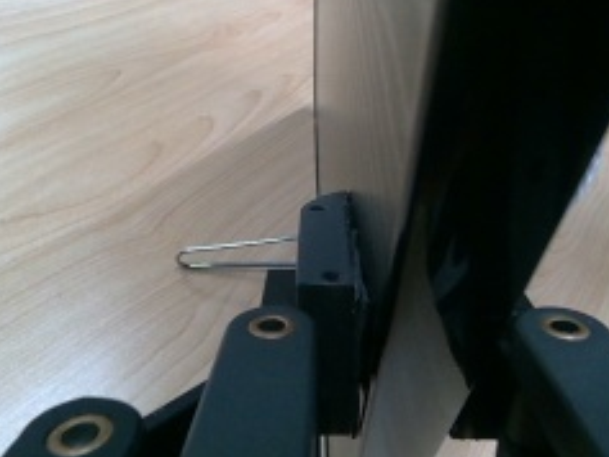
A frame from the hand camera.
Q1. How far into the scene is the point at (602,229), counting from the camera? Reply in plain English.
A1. Around 41.4 cm.

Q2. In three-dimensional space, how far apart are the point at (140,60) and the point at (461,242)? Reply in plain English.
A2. Estimated: 35.6 cm.

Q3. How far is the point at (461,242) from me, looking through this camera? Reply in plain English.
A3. Estimated at 6.0 cm.

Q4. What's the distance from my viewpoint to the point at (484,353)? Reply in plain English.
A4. Roughly 7.0 cm.

